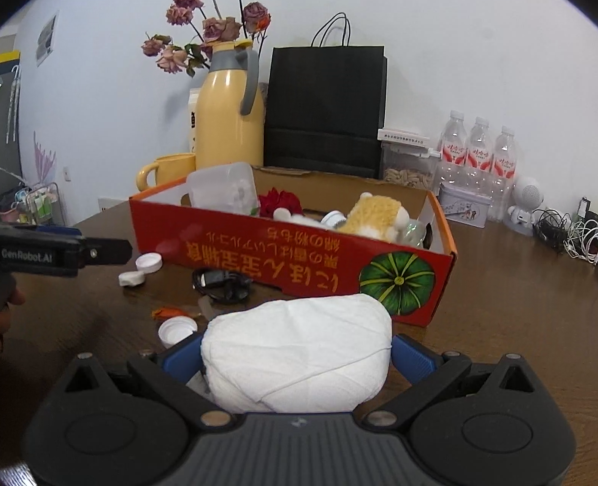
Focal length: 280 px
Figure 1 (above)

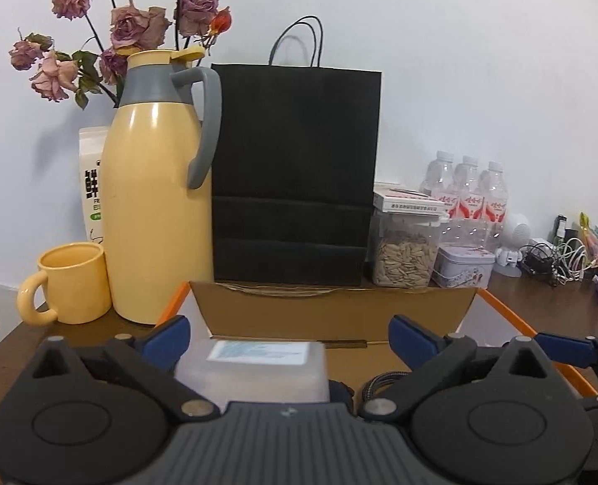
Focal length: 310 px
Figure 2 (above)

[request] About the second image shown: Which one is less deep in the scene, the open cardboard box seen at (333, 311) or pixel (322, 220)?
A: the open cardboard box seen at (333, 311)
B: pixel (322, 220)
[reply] A
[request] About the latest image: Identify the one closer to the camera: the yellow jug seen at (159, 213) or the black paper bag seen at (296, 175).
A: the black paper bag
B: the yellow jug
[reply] B
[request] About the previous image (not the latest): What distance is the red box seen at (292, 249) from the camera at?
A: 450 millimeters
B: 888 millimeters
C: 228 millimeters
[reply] C
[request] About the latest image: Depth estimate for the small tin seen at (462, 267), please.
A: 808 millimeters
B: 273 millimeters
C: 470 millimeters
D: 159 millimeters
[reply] C
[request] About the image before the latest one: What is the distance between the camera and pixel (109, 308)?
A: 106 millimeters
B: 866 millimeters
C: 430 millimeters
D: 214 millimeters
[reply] D
